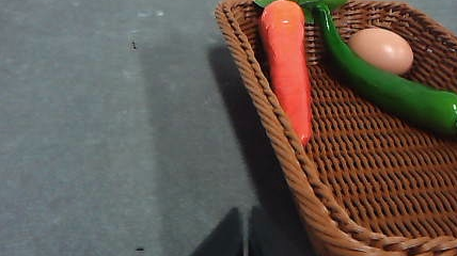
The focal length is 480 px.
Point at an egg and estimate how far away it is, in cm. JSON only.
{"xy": [383, 49], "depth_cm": 41.6}
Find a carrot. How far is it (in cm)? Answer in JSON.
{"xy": [282, 22], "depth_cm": 39.3}
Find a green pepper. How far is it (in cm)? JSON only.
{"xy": [441, 111], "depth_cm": 34.9}
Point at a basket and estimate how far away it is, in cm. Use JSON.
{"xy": [407, 209], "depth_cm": 29.9}
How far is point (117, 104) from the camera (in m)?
0.38
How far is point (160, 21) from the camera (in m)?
0.52
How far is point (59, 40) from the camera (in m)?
0.46
